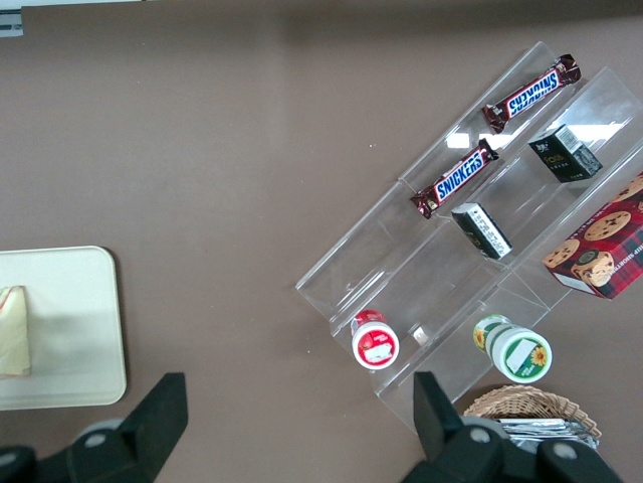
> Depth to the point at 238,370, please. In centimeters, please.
63.4 cm
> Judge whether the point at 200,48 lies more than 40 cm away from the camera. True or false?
true
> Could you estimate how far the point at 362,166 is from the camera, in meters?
0.616 m
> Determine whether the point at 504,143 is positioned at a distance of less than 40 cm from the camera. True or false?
false
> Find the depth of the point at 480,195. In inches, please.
23.7 in
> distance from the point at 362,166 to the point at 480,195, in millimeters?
184 mm
